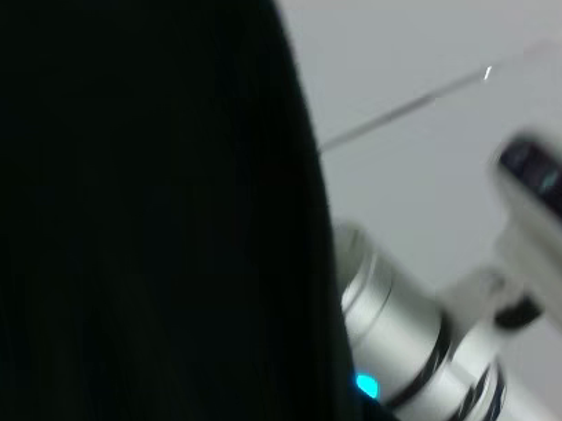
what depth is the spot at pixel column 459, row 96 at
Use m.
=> 0.652
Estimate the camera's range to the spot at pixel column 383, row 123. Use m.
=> 0.663
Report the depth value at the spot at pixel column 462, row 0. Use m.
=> 0.646
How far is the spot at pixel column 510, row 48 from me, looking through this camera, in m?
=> 0.643
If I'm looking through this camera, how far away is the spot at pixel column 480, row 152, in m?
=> 0.653
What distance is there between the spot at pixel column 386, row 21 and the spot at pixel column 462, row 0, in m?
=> 0.057
